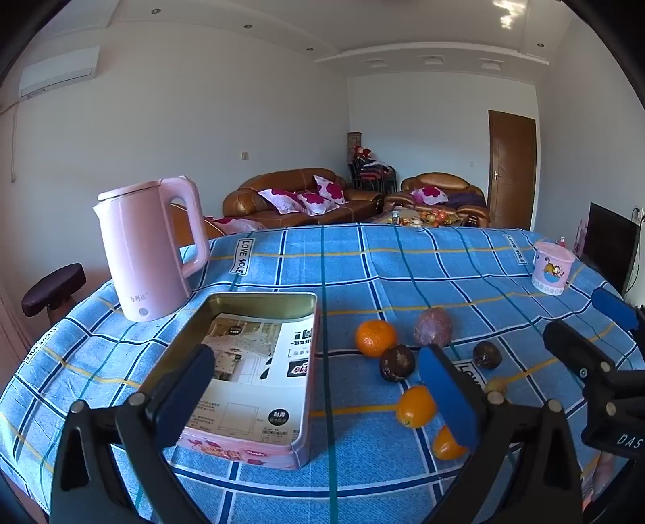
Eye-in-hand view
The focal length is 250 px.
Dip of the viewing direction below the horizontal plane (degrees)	25
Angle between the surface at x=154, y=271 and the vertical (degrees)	9
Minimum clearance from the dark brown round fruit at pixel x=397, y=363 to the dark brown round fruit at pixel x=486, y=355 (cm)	7.4
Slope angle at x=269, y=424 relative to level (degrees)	0
